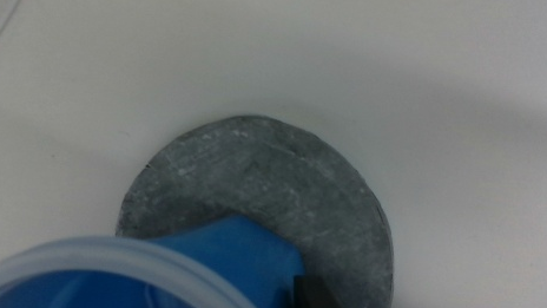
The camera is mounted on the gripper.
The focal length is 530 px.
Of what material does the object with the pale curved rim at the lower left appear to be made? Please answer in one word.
Plastic
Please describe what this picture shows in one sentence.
The picture shows a close view of a blue object with a pale, translucent curved rim in front of a round grey disc on a plain whitish surface.
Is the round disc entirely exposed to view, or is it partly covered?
The disc is partly covered.
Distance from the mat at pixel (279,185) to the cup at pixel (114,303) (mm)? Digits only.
60
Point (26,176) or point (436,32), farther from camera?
point (26,176)
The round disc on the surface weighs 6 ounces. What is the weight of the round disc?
The round disc weighs 6 ounces.
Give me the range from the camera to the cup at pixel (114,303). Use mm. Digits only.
155
